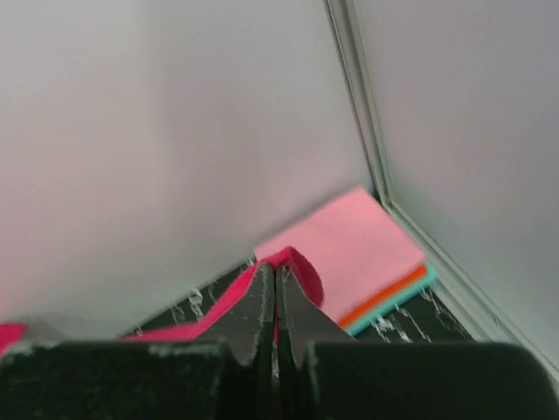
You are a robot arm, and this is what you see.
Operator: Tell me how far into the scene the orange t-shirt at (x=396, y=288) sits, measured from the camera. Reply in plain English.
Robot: The orange t-shirt at (x=396, y=288) sits 61.8 centimetres from the camera.
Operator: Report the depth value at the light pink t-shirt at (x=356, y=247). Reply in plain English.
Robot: The camera is separated from the light pink t-shirt at (x=356, y=247) by 66.9 centimetres.
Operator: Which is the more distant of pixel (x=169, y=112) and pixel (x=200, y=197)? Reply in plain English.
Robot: Given pixel (x=169, y=112) and pixel (x=200, y=197), the farther one from the lens is pixel (x=200, y=197).
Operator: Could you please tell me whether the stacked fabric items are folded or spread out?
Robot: The stacked fabric items are folded.
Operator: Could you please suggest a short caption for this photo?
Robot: A gripper holds a piece of reddish-pink fabric in front of a neat stack of coloured cloths.
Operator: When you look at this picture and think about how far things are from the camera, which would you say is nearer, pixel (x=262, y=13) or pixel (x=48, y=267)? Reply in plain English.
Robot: Between pixel (x=262, y=13) and pixel (x=48, y=267), the one closer to the camera is pixel (x=262, y=13).
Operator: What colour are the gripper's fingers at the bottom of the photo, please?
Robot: The gripper's fingers are black.
